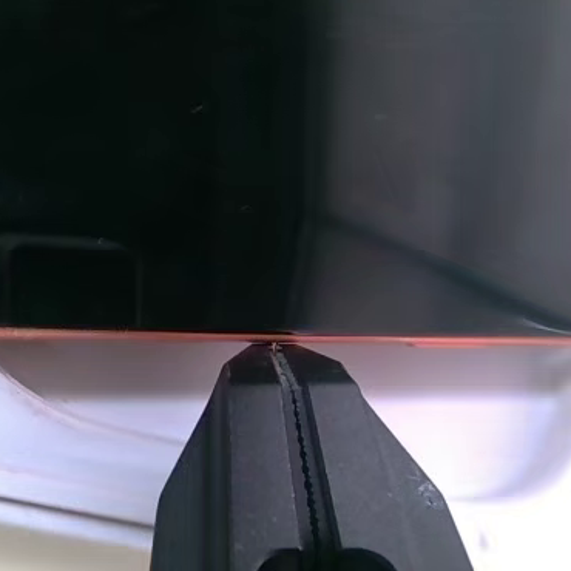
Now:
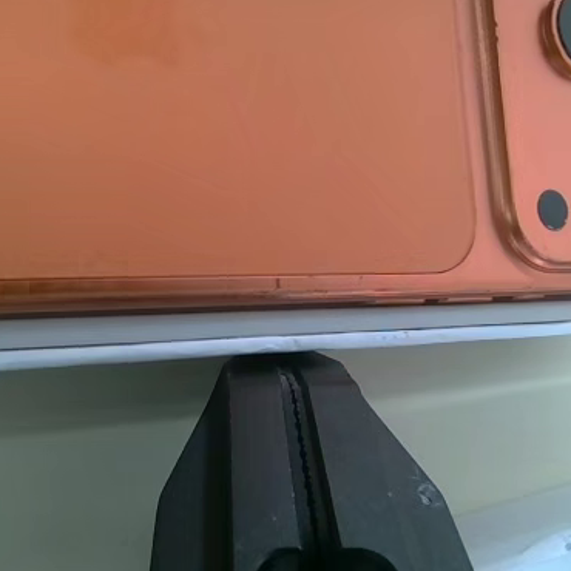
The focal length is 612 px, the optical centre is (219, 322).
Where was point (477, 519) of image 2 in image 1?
out of view
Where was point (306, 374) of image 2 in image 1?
on the gripper
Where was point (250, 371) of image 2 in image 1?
on the gripper
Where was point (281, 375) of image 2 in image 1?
on the gripper
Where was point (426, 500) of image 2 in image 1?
on the gripper
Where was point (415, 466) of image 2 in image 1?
on the gripper
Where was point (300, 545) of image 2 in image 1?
on the gripper
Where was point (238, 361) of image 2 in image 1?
on the gripper
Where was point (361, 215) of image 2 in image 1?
out of view
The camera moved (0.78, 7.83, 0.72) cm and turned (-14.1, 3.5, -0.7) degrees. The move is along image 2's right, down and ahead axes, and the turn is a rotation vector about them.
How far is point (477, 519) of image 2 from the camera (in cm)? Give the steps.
Same point in image 1: out of view, so can't triangulate
Depth by eye: about 12.2 cm
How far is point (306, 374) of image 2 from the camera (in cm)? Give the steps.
Same point in image 1: it moves with the camera, so can't triangulate
Depth by eye: about 8.2 cm
